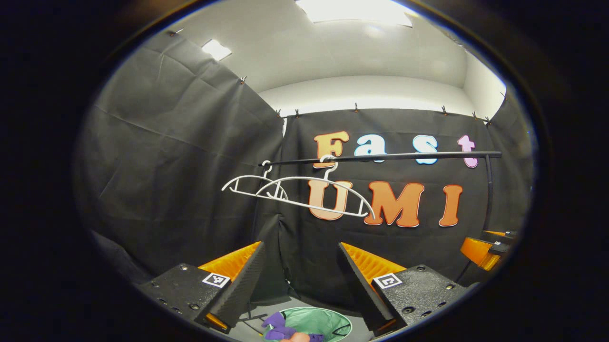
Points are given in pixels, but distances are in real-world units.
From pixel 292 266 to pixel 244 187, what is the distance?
0.779 meters

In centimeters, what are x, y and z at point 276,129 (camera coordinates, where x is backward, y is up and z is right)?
(-122.5, 42.5, -22.9)

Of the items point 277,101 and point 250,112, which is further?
point 277,101

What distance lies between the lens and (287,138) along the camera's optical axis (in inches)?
48.75

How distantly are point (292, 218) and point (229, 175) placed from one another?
1.798ft

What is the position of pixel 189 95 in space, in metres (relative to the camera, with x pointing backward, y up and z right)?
(-0.471, 0.420, -0.543)

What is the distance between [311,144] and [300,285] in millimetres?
1297

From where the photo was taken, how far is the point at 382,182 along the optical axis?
0.839m

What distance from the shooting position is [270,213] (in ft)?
3.214

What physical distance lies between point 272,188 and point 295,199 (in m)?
0.216

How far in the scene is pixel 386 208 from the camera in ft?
2.612

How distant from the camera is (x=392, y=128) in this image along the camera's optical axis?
0.905 meters

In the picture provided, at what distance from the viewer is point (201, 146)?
1.946 feet

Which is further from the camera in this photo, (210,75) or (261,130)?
(261,130)

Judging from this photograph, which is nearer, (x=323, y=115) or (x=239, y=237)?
(x=239, y=237)

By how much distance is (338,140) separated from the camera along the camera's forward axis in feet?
3.472

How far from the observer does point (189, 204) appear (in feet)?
1.708

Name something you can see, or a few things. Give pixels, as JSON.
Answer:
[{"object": "black rail", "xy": [380, 156]}, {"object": "green laundry hamper", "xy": [328, 321]}]
